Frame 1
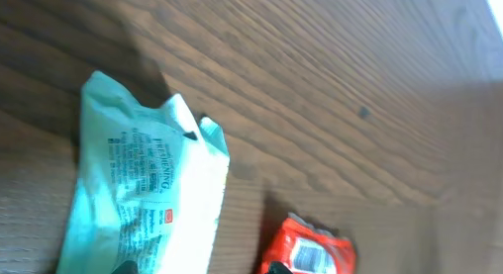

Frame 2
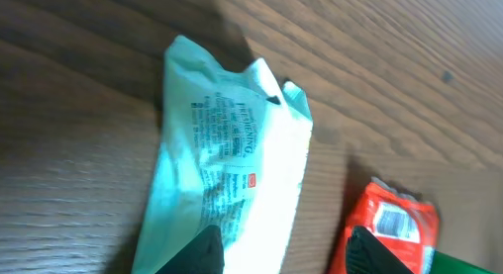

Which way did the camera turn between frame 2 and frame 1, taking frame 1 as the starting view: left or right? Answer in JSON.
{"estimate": "left"}
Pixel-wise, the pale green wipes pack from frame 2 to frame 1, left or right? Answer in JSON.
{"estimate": "left"}
